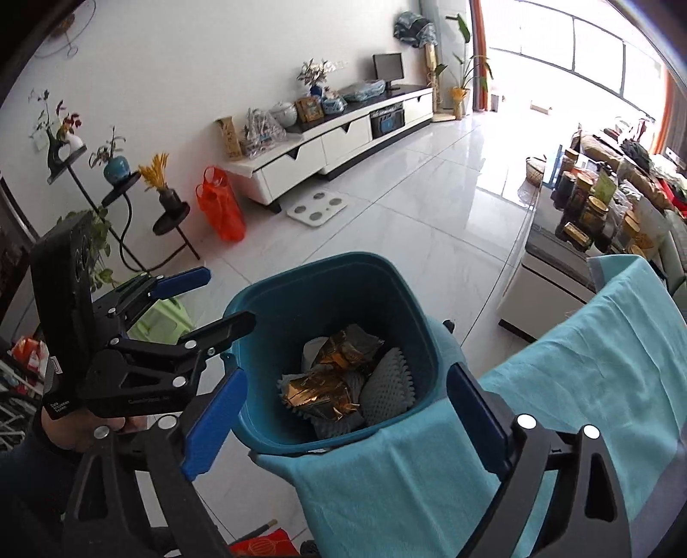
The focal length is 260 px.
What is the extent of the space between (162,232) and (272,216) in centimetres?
67.7

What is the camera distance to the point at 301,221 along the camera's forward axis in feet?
4.731

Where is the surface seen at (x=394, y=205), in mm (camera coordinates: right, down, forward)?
(282, -532, 1428)

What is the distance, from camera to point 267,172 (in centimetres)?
130.5

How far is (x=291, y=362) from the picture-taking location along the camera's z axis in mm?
365

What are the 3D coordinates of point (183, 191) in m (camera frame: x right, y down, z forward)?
(-0.981, -0.651, 1.287)

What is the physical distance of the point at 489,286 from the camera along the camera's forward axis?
1.026 m

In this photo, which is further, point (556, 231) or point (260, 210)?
point (260, 210)

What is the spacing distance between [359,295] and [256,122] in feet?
5.050

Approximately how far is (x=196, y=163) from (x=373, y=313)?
5.107 ft

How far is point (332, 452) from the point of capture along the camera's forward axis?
0.144 m

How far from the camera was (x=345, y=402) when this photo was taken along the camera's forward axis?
0.306m

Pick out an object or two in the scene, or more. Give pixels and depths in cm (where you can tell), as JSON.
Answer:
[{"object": "teal bin", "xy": [301, 275], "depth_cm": 30.0}, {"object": "teal-draped table", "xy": [601, 344]}]

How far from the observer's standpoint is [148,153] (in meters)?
0.992

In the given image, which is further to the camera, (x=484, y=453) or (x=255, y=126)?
(x=255, y=126)

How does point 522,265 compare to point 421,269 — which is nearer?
point 522,265

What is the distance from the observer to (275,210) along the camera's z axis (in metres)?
1.524

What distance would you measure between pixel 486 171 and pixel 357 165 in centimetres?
97.3
